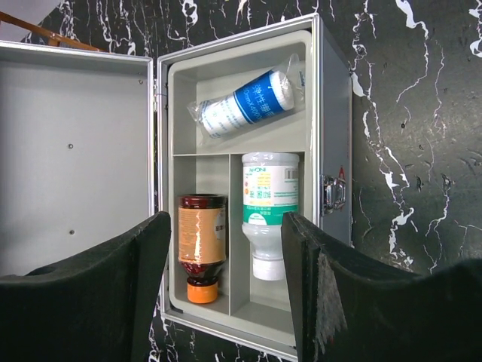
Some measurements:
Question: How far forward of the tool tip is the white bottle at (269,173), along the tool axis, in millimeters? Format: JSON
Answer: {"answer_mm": 65}

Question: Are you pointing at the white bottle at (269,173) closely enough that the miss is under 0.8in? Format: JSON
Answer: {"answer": false}

